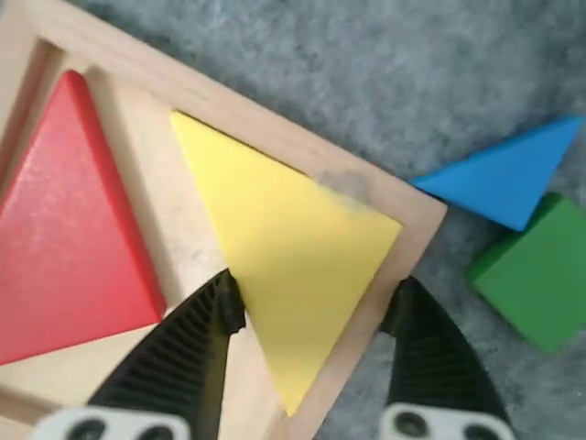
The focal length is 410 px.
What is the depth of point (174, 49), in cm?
10.7
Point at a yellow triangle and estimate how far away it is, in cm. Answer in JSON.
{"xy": [293, 229], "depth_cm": 11.6}
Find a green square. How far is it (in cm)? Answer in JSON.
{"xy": [540, 276], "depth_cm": 12.1}
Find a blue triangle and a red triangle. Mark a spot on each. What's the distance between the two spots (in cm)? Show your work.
Blue triangle: at (504, 179), depth ≈ 11.2 cm
Red triangle: at (64, 220), depth ≈ 11.4 cm
Difference across the image ≈ 12.0 cm
Depth difference = 11.4 − 11.2 = 0.2 cm
Straight-line distance = √(difference across the image² + depth difference²) = √(12.0² + 0.2²) = 12.0 cm
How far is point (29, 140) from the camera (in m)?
0.112
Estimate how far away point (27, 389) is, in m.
0.131
